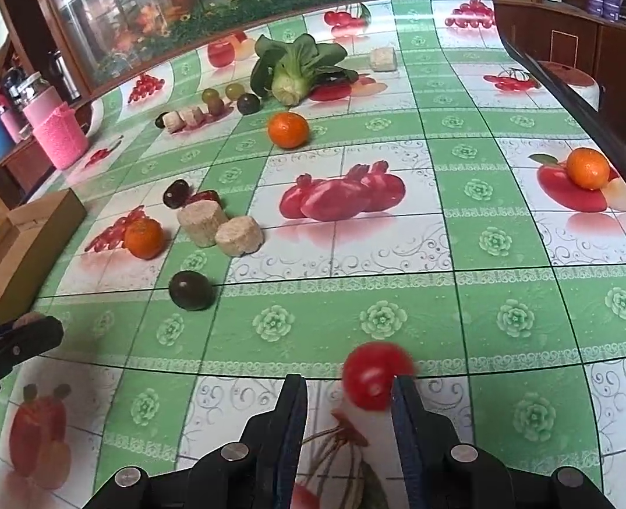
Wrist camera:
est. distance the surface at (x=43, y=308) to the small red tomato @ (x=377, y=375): 304 millimeters
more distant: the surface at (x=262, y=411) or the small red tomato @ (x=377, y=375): The surface at (x=262, y=411)
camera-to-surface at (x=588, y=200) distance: 191 millimeters
